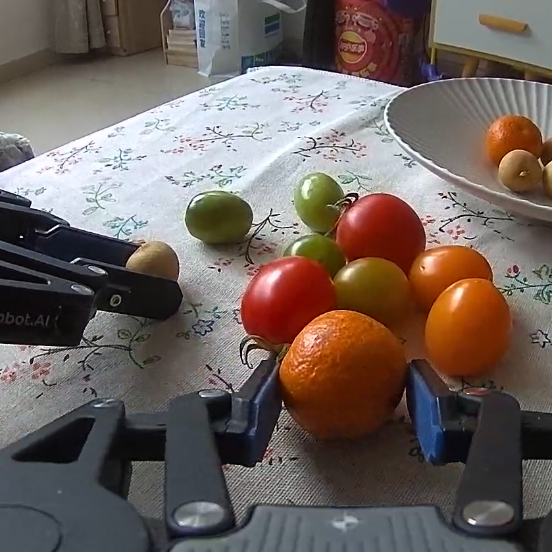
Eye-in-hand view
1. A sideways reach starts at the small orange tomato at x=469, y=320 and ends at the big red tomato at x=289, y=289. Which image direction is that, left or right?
Left.
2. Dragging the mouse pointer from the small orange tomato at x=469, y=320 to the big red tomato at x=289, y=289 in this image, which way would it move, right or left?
Left.
